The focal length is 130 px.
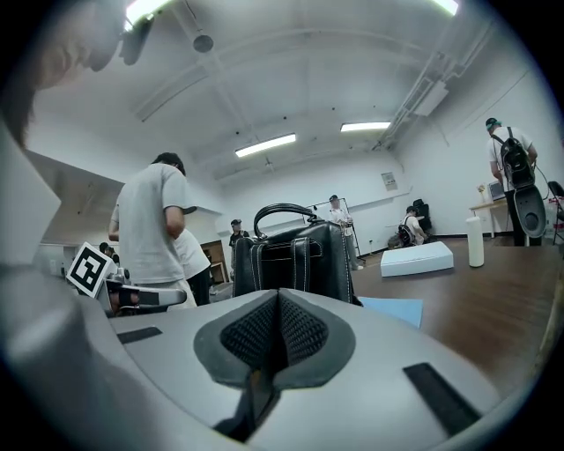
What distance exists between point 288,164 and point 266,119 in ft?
4.895

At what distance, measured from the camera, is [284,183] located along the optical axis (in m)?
3.602

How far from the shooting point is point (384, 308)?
288 mm

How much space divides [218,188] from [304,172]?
2502 millimetres

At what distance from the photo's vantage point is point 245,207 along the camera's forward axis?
12.184 feet

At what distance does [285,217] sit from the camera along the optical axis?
11.674 ft

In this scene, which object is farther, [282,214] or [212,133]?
[282,214]

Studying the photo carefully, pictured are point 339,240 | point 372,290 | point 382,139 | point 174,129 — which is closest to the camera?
point 339,240

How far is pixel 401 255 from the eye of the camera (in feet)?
1.696

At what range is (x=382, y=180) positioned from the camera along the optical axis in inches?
126.01

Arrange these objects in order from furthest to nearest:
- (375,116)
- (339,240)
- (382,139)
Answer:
(382,139)
(375,116)
(339,240)

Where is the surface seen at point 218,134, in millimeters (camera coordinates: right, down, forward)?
(-1326, -1853, 2315)

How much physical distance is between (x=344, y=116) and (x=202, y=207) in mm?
3864

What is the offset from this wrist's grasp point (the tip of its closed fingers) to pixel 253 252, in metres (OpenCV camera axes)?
(-0.043, -0.001, 0.122)

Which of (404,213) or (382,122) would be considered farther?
(404,213)

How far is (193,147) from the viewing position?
2414mm

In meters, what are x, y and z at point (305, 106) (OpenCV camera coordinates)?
(0.457, -2.270, 2.066)

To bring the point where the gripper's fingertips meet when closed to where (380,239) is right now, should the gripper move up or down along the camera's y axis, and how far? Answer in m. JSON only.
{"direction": "down", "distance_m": 0.383}

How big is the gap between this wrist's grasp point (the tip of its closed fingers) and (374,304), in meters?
0.422

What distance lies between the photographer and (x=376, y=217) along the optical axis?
3.174m

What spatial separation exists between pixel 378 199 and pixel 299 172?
7.720ft

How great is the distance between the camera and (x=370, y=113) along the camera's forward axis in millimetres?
2201

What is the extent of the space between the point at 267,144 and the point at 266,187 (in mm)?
1487

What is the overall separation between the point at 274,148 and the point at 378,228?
136.15 inches

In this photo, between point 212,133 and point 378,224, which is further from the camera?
point 378,224

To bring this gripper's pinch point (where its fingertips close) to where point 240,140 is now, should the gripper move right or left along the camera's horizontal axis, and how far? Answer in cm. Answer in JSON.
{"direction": "left", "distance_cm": 92.6}

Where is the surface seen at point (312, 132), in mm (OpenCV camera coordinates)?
(726, -2150, 2758)
